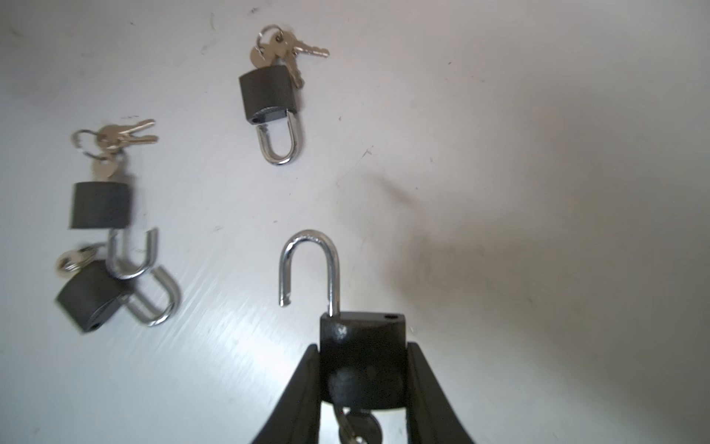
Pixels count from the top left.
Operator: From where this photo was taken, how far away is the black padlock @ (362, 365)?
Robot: ~8.5cm
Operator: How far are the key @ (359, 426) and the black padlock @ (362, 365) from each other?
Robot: ~2.2cm
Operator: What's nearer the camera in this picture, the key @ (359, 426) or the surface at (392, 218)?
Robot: The key @ (359, 426)
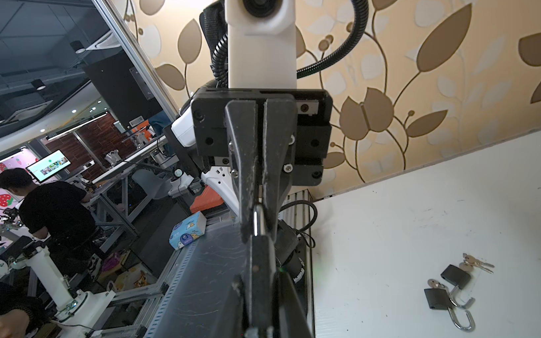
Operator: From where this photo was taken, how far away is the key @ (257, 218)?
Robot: ~9.9cm
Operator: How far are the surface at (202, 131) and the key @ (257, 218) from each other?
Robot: ~9.3cm
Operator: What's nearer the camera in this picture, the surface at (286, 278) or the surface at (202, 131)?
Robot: The surface at (286, 278)
